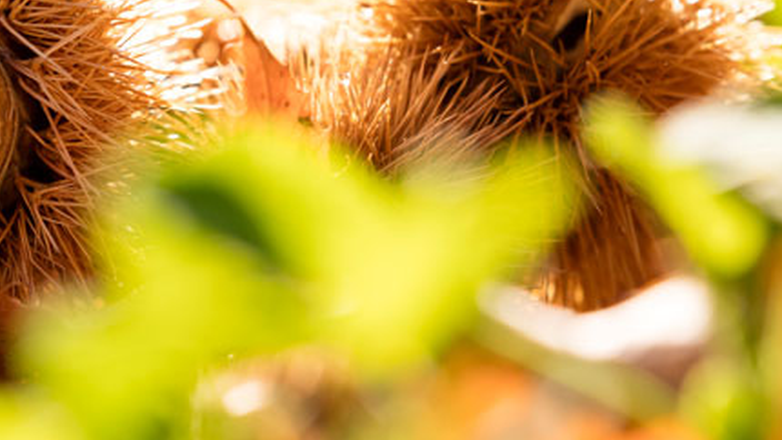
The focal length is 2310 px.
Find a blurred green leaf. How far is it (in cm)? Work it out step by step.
Location: (280, 271)
Endpoints: (19, 353), (564, 184)
Size in the image = sqrt((564 - 19)^2 + (353 - 184)^2) = 571 px
Real size ≈ 4.6 cm
Distance from the camera = focal length * real size / size in the image = 2310 * 4.6 / 571 = 18.6 cm
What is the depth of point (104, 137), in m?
0.266
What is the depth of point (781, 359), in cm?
19.5
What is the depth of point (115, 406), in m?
0.189
